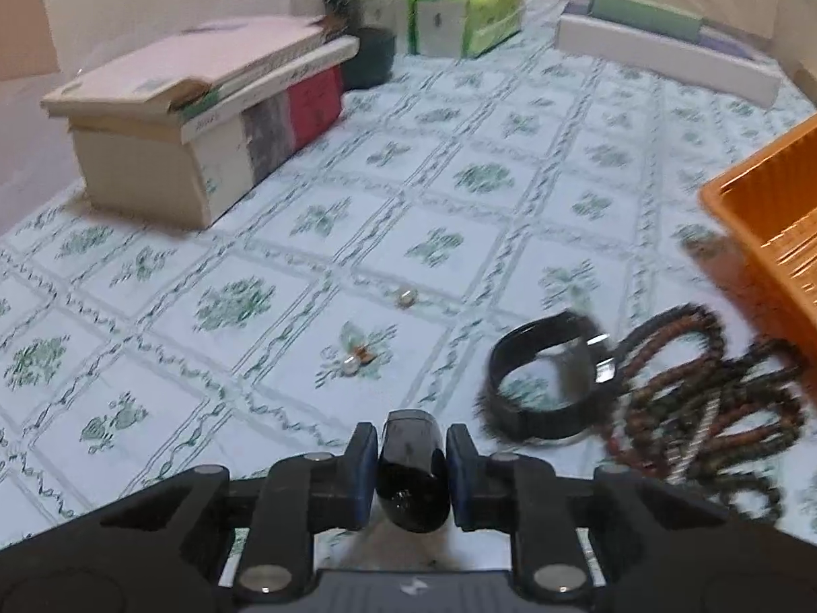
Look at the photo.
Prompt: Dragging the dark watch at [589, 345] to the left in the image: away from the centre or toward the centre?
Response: Toward the centre

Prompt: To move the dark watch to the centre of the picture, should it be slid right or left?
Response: Left

